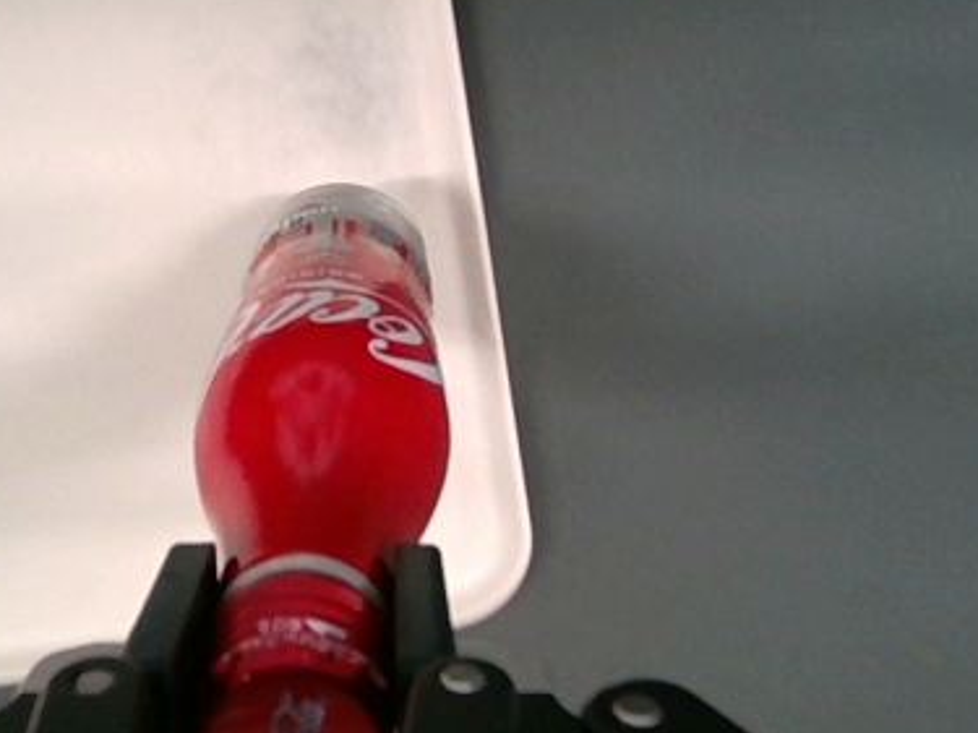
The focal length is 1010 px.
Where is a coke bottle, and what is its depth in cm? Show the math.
Location: (319, 416)
Edge pixels: (202, 502), (436, 502)
Size in the image = 436 - 202 = 234 px
Actual size ≈ 4.2 cm
Depth = focal length × actual size / size in the image = 1010 × 4.2 / 234 = 18.1 cm
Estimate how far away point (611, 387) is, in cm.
34.9
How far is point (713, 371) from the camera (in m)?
0.346
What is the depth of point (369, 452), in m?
0.175
